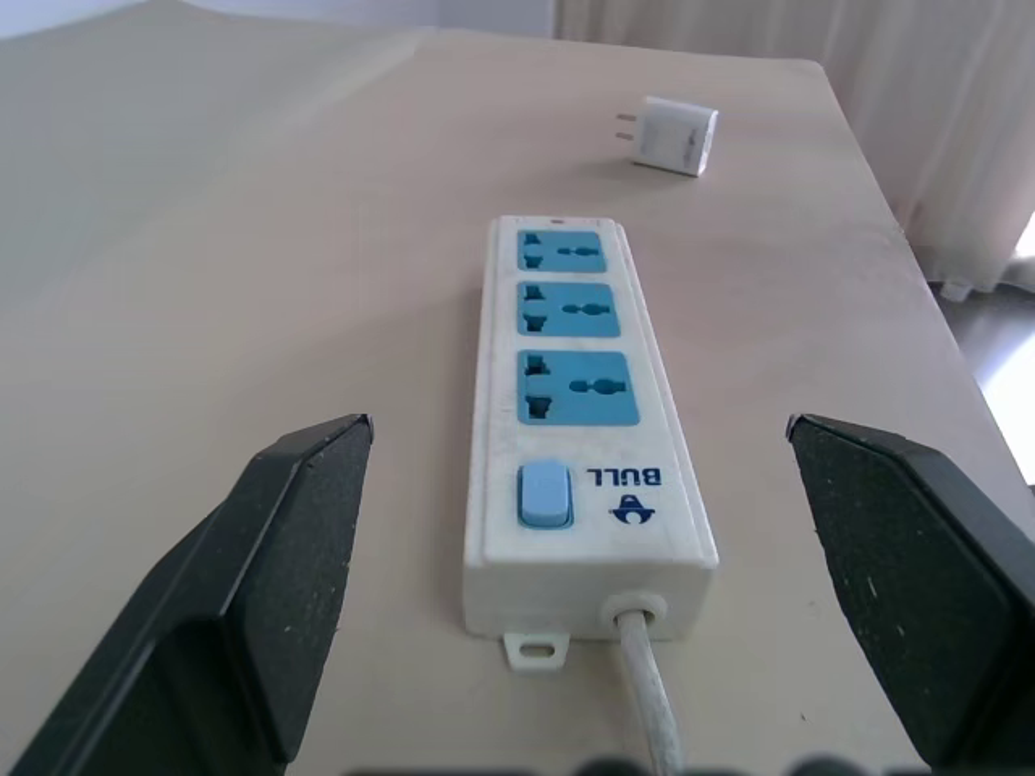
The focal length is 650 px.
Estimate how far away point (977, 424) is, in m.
0.230
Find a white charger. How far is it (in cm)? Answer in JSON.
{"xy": [673, 133], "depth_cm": 38.6}
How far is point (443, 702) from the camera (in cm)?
15.1
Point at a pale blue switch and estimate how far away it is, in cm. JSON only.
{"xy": [544, 485], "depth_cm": 15.0}
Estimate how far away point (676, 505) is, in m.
0.152
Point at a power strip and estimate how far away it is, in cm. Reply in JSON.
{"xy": [587, 524], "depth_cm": 14.6}
